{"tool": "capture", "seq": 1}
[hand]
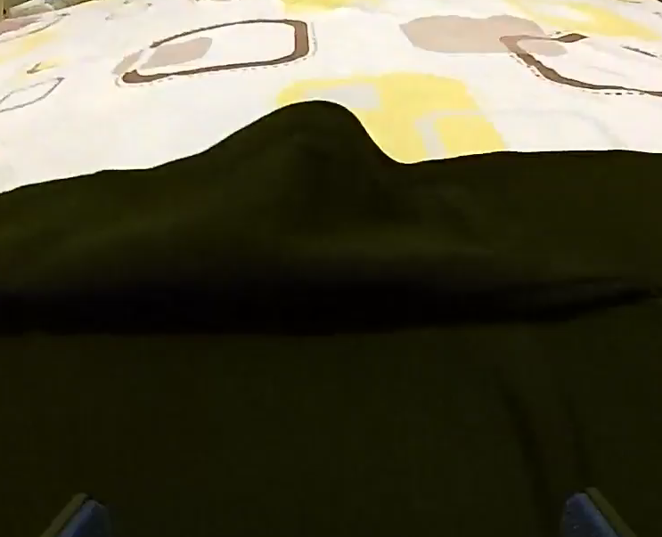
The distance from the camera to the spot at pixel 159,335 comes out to 248 millimeters.
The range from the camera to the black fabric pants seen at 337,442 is 197 millimeters.
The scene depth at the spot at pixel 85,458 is 197 millimeters.
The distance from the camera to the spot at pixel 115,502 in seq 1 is 182 millimeters.
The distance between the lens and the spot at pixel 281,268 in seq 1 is 244 millimeters.
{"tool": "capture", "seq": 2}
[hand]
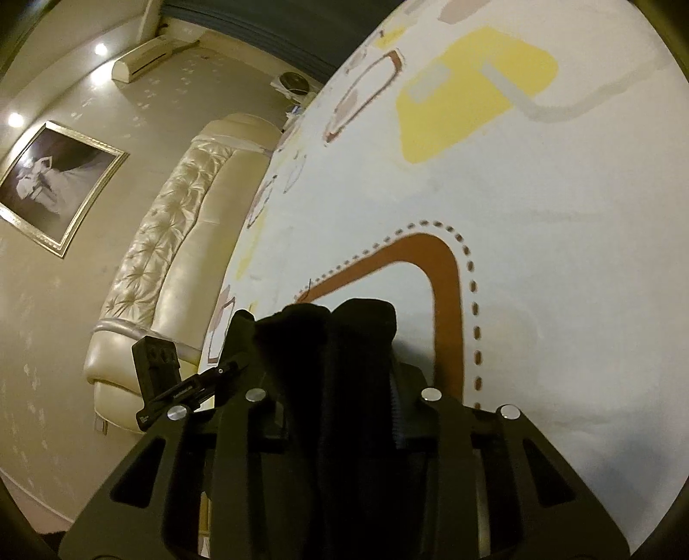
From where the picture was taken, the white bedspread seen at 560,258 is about 88 millimeters away.
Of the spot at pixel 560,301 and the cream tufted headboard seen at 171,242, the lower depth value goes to the spot at pixel 560,301.
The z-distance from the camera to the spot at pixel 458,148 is 170 millimeters.
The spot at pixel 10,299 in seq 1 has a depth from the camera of 261 millimeters.
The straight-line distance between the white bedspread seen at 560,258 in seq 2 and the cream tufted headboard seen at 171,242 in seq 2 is 1405 millimeters.
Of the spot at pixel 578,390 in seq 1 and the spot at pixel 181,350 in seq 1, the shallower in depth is the spot at pixel 578,390 in seq 1.
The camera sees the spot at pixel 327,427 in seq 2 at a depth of 72 millimeters.
